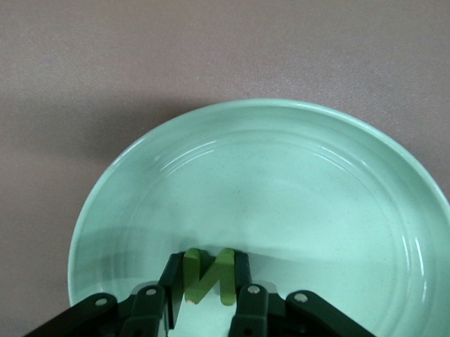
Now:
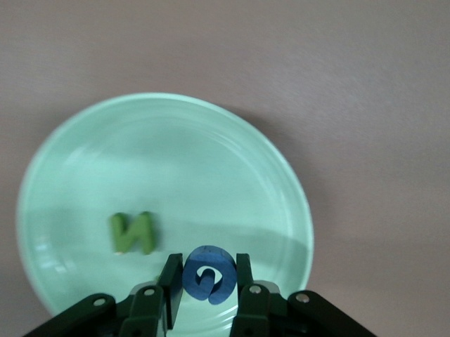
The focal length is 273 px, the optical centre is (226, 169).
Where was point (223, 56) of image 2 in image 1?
[352, 55]
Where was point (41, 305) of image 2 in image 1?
out of view
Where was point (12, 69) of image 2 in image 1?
[63, 57]
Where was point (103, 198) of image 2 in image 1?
[173, 230]
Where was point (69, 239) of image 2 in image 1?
[125, 282]
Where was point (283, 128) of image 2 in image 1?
[419, 152]
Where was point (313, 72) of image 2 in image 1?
out of view
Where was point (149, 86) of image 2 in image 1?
[248, 89]
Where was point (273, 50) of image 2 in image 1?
[418, 51]
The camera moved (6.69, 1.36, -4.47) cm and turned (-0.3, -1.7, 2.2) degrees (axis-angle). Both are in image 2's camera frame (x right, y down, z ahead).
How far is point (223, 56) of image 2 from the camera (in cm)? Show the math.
Match in image 1: (352, 55)
Lens distortion: small
Corrected for the turn = (352, 55) rotated by (0.3, 1.7, -2.2) degrees = (358, 47)
Parallax in x = 358 − 223 = 135 px
Pixels from centre = 358 − 226 = 132 px
Depth = (focal length × move right − pixels from centre × move ahead) / parallax = (273 × 6.69 − 132 × (-4.47)) / 135 = (1826.37 − (-590.04)) / 135 = 2416.41 / 135 = 17.9 cm
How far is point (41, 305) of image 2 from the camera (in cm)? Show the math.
Match in image 1: out of view, so can't triangulate
Depth ≈ 22.7 cm
